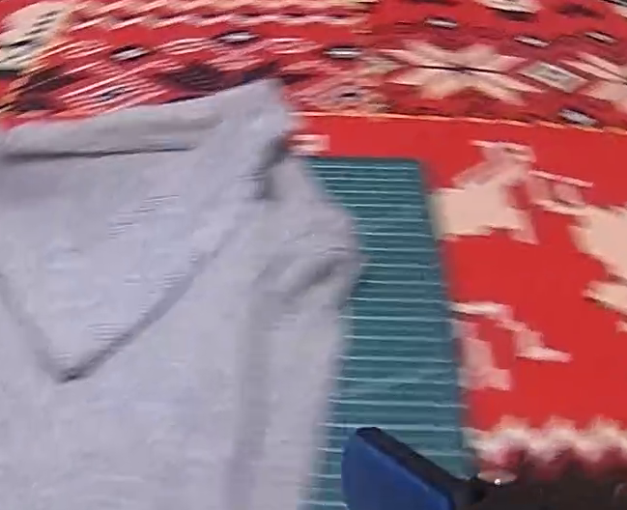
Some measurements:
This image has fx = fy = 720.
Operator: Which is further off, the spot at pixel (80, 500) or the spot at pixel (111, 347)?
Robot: spot at pixel (111, 347)
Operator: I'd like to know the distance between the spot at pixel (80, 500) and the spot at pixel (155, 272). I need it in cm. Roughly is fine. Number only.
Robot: 11
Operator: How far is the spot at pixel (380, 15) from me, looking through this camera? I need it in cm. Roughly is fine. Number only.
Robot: 51
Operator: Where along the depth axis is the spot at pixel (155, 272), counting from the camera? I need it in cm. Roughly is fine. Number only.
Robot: 29
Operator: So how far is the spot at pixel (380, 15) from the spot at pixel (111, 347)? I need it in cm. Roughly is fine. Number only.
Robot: 35
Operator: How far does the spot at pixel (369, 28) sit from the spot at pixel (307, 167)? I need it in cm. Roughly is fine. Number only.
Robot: 19
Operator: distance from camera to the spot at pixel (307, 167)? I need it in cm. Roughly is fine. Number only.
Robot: 36
